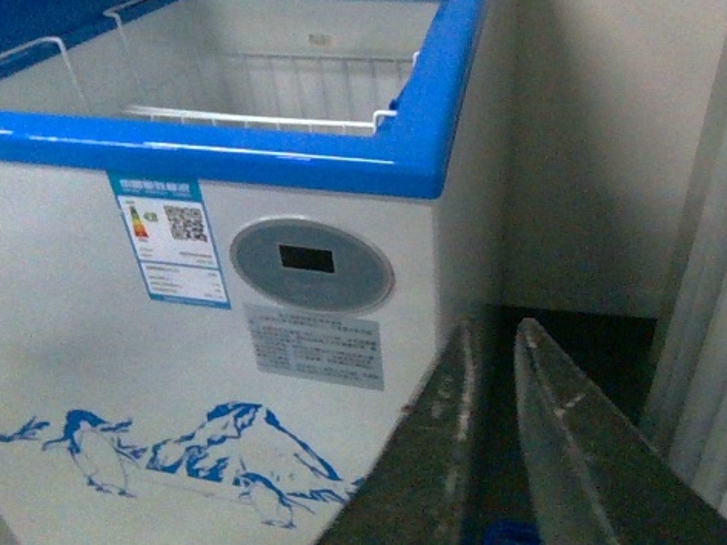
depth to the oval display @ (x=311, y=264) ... 40.8 cm
